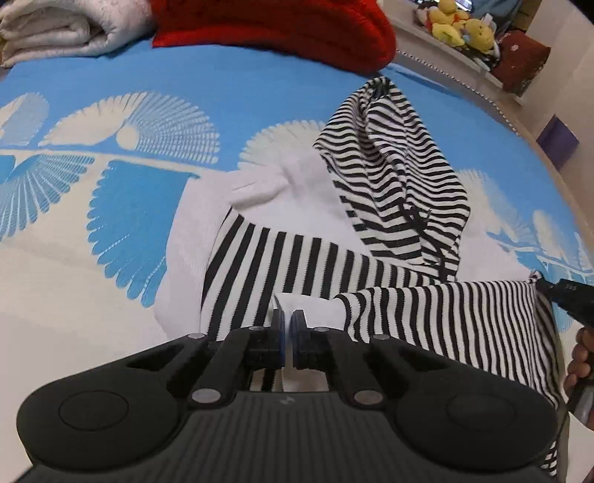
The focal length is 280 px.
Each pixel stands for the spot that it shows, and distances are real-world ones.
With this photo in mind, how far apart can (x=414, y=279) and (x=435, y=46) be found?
45.93 inches

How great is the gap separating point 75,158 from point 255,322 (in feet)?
0.98

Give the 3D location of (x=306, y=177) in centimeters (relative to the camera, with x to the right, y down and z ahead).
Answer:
(1.6, -7.4, 28.7)

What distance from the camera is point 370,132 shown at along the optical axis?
1.151 feet

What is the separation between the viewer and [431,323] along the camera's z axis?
9.17 inches

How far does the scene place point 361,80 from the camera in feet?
1.81

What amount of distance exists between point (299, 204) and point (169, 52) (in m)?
0.49

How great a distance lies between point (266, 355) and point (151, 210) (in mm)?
210

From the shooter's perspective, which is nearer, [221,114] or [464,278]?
[464,278]

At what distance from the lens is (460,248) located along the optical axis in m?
0.31

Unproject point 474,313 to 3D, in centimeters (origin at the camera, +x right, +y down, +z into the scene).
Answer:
(20.2, 7.3, 24.9)

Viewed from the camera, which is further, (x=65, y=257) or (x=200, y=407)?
(x=65, y=257)

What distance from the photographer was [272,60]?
500 mm

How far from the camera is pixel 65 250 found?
197mm

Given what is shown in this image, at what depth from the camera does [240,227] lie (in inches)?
9.71

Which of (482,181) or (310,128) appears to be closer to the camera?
(310,128)

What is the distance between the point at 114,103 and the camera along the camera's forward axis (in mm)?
321

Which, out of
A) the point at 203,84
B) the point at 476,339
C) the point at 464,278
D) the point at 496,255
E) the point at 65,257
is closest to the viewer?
the point at 65,257

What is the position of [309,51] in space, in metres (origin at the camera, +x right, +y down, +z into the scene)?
(0.043, -0.458, 0.527)

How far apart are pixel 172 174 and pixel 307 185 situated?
0.483 feet

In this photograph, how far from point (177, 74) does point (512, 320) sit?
65.5cm

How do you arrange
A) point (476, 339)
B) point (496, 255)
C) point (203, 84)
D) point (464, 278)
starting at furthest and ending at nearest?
point (203, 84), point (496, 255), point (464, 278), point (476, 339)

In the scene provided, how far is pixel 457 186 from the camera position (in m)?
0.34
